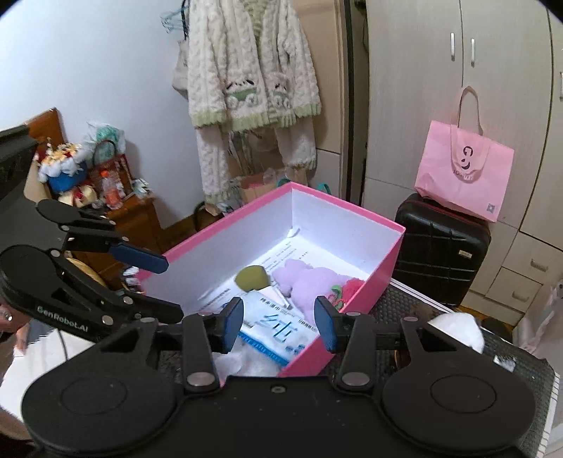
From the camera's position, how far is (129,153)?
1185mm

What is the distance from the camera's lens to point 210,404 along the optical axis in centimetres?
4.8

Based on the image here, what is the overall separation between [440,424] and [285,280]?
0.34m

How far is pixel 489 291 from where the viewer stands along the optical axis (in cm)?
88.4

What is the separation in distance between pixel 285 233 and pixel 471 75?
0.82 meters

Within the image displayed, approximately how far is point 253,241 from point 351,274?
0.537 feet

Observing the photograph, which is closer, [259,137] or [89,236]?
[89,236]

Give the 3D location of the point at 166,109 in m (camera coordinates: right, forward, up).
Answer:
(-0.615, 1.218, 0.749)

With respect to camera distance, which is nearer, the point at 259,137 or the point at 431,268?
the point at 431,268

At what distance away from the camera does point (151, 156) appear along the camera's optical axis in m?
1.28

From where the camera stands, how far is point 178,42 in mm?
1030

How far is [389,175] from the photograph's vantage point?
957 millimetres

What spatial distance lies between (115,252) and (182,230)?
4.920 ft

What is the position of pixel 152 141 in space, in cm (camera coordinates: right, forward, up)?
(-68.7, 125.1, 57.2)

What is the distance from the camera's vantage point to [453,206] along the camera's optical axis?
0.71 meters

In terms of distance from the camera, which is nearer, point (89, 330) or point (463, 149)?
point (89, 330)

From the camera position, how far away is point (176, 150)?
1.38m
